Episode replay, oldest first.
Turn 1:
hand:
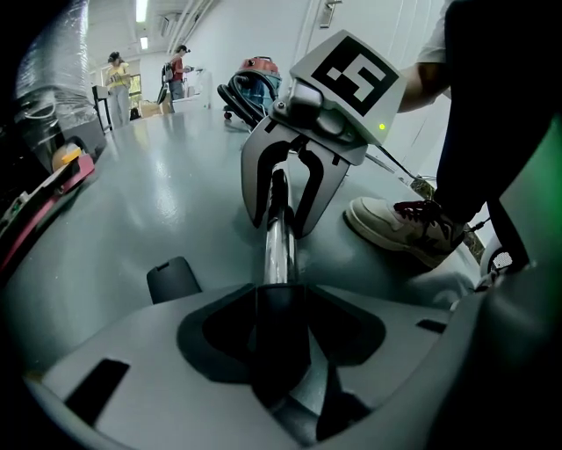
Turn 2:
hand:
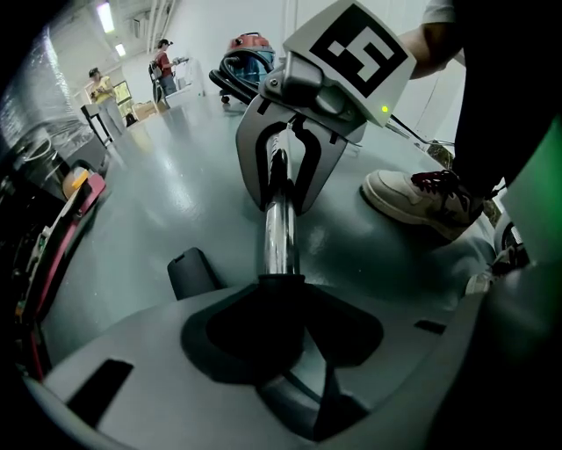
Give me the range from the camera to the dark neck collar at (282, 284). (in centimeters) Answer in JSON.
{"answer_cm": 9.5}
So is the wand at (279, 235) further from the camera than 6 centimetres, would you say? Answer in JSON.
{"answer": true}
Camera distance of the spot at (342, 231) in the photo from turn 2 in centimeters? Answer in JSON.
{"answer_cm": 18.8}
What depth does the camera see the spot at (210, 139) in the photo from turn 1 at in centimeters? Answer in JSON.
{"answer_cm": 42.7}
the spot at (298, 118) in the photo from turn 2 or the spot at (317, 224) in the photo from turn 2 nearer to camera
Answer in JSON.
{"answer": "spot at (298, 118) in the photo from turn 2"}
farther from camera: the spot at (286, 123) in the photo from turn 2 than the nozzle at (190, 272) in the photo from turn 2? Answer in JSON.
{"answer": false}
